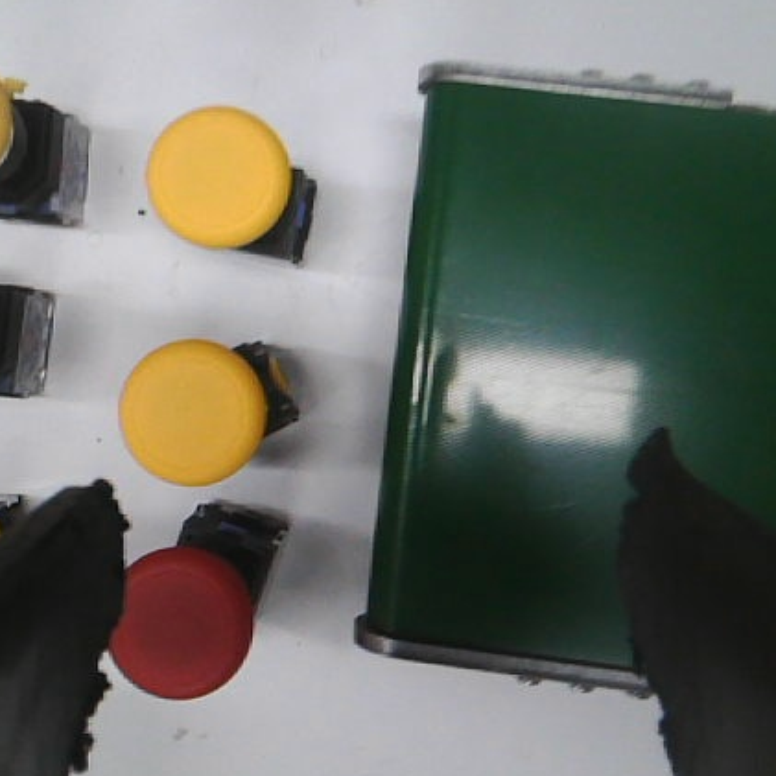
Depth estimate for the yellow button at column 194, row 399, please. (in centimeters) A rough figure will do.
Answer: 24 cm
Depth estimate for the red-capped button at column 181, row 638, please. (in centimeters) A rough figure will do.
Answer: 23 cm
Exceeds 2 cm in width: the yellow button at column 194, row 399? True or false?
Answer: true
